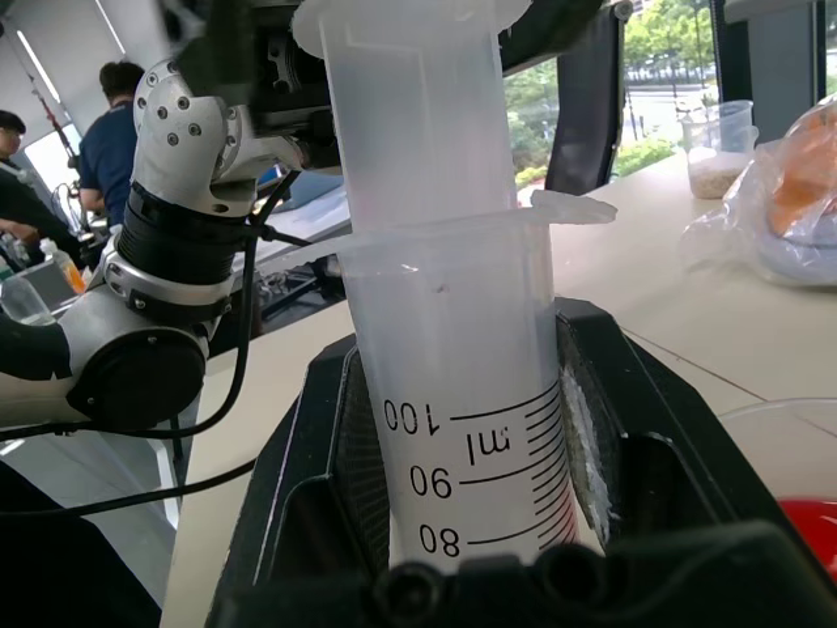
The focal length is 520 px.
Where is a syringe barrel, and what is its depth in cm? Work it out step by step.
Pixel: (413, 64)
Edge pixels: (335, 117), (504, 99)
Apparent size = √((504 - 335)² + (117 - 99)²) = 170 px
Real size ≈ 2.6 cm
Depth = focal length · real size / apparent size = 520 · 2.6 / 170 = 8.0 cm
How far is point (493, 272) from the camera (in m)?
0.07
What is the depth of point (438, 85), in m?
0.07
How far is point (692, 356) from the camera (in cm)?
38.1
